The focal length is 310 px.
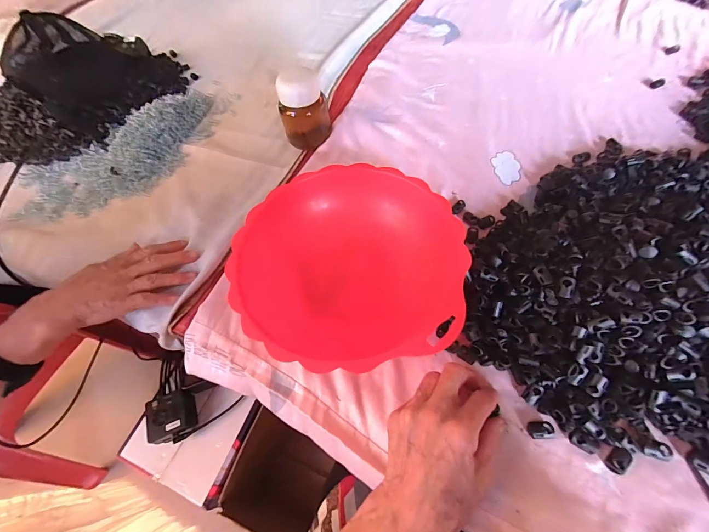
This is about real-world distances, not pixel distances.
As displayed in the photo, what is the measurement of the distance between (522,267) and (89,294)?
492mm

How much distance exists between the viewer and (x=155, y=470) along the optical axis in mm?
582

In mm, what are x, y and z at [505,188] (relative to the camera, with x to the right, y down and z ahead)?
(212, -109, 434)

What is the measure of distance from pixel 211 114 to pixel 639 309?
27.44 inches

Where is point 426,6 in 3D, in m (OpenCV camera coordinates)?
(0.177, -0.634, 0.757)

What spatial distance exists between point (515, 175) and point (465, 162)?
0.072 meters

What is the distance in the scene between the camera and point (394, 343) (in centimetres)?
28.2

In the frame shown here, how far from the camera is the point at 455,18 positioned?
0.715m

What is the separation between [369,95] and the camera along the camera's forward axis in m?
0.567

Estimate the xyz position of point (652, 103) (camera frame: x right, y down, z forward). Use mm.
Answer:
(477, -259, 496)

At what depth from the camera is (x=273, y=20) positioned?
0.800 meters

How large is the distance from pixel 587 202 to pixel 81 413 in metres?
1.183

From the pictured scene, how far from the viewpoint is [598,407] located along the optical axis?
273mm

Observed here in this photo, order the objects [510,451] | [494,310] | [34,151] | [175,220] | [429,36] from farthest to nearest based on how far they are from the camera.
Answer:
[429,36] → [34,151] → [175,220] → [494,310] → [510,451]

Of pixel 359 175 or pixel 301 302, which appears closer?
pixel 301 302

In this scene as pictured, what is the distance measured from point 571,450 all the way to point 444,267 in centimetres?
19.2

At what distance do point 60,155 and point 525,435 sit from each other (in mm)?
814

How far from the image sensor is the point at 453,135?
1.634ft

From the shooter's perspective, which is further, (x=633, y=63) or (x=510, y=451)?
(x=633, y=63)

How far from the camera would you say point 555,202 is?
39.2 cm

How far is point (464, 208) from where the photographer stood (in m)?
0.423

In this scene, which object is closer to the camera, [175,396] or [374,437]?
[374,437]

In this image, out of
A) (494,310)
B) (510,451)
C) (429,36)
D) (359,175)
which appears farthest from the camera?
(429,36)
